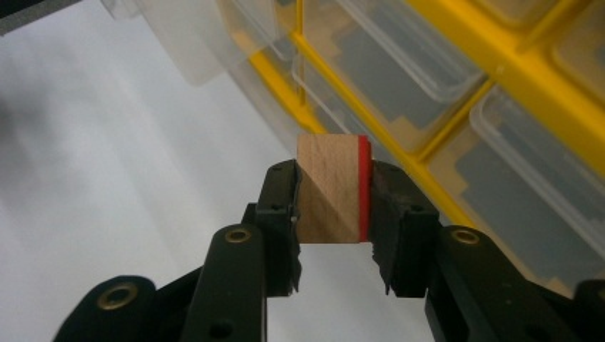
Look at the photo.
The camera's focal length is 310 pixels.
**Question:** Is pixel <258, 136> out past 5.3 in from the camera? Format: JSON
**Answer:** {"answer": true}

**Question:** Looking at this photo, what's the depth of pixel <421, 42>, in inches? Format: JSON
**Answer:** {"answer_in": 5.0}

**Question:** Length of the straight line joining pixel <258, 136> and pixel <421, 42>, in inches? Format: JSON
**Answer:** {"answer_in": 8.8}

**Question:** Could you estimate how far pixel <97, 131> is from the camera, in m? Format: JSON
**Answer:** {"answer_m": 0.334}

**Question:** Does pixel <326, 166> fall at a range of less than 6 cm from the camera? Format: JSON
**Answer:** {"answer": false}

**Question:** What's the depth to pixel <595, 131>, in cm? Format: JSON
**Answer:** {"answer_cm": 8.8}

